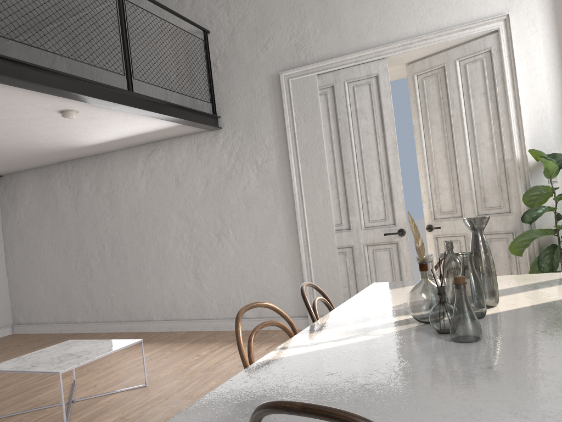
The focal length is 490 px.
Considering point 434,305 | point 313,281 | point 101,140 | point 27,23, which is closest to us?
point 434,305

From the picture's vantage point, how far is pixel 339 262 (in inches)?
212

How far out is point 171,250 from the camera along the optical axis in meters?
6.29

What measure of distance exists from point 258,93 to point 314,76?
2.35 ft

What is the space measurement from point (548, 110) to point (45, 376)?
17.8ft

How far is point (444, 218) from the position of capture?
5197 mm

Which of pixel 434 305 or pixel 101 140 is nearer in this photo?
pixel 434 305

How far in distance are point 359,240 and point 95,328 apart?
403 centimetres

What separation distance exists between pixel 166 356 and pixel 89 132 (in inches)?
100

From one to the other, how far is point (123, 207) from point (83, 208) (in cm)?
73

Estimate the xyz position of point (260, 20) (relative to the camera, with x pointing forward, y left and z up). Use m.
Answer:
(5.64, 0.23, 2.25)

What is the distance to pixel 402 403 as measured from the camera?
116 cm

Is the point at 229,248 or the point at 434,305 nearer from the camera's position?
the point at 434,305

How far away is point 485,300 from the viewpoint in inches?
80.5

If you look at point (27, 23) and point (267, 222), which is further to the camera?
point (27, 23)

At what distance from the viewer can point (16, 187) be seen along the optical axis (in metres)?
7.46

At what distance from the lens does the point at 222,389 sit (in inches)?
55.3

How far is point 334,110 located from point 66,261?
4474mm

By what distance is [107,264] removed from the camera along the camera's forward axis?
675cm

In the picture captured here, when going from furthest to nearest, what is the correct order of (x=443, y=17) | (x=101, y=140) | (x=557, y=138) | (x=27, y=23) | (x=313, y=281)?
(x=27, y=23), (x=101, y=140), (x=313, y=281), (x=443, y=17), (x=557, y=138)

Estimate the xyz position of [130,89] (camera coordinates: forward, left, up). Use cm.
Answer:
(451, 140, 116)

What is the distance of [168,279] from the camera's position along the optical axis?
6324 mm

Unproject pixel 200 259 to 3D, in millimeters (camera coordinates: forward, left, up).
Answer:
(6107, 1009, -557)
